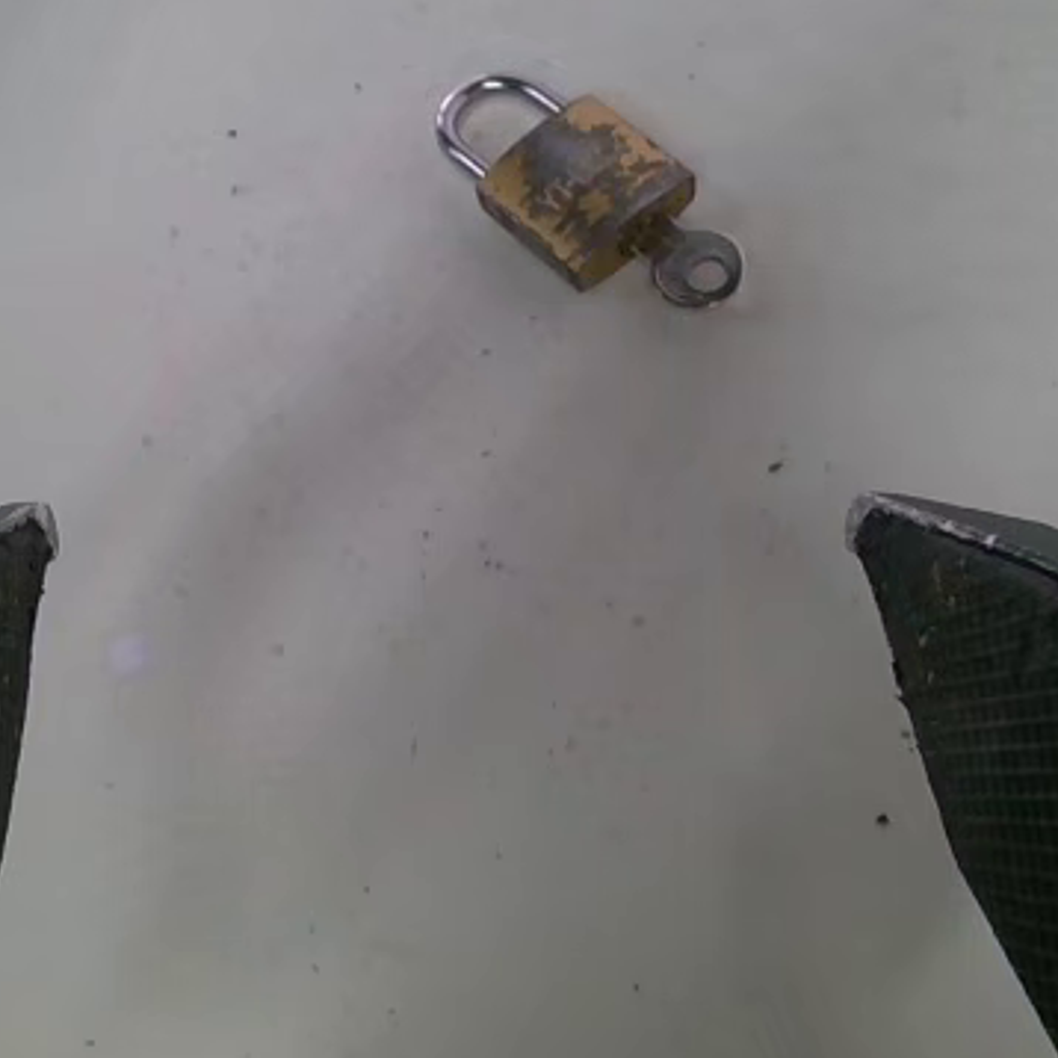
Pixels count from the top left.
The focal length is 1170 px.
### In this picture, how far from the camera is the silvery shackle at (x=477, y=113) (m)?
0.179 m.

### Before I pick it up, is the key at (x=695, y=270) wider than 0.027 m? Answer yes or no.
No.

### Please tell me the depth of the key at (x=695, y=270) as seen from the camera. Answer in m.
0.156 m.

